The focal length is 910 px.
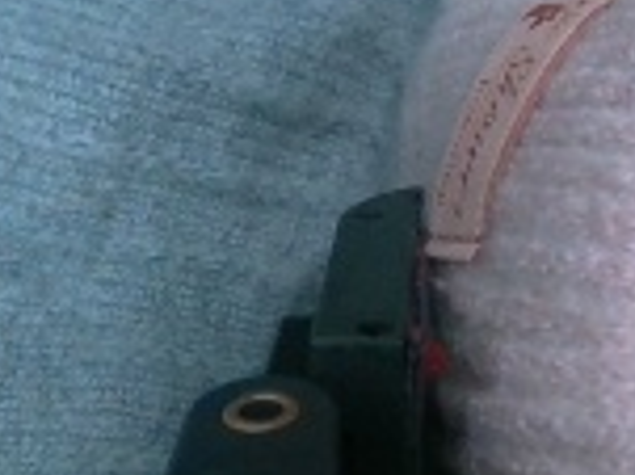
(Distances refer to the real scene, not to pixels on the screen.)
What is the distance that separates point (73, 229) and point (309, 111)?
39 mm

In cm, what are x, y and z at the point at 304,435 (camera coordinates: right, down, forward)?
(-0.1, 1.5, 7.1)

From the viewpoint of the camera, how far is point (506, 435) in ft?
0.288

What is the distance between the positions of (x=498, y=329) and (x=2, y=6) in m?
0.072

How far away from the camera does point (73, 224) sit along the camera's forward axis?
0.136m

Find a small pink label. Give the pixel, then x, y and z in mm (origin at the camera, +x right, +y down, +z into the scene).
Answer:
(498, 115), at (21, -14, 101)

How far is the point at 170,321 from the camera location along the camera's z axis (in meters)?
0.131

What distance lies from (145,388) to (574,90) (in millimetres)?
70

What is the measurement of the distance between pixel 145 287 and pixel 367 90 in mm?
47

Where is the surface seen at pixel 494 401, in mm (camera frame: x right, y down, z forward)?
(18, 16, 90)

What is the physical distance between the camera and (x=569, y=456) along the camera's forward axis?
84 mm

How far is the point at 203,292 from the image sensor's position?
0.133 metres

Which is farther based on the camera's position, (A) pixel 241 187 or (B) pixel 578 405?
(A) pixel 241 187

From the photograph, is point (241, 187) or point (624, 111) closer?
point (624, 111)

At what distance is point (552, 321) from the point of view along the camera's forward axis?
8.8 centimetres

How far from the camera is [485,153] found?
0.099 metres

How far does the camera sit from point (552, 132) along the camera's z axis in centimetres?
9.5
